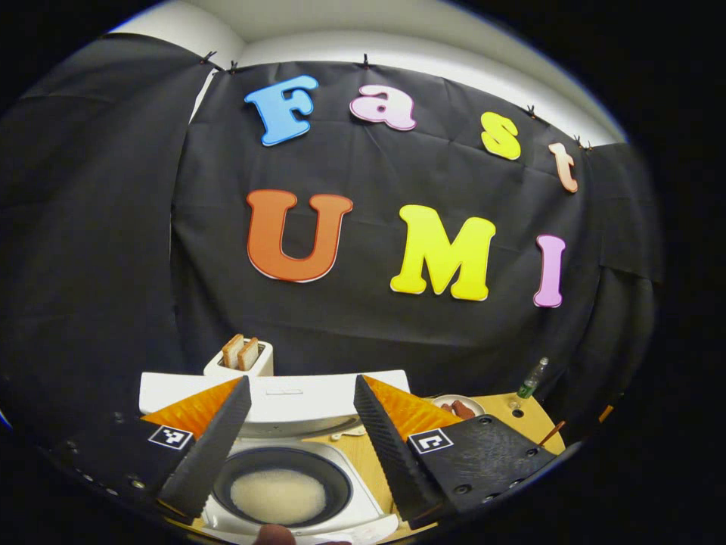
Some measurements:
camera depth of the toaster at pixel <239, 362> (mm):
433
camera depth of pixel <340, 262> (mm):
680
camera depth of pixel <275, 197> (mm):
630
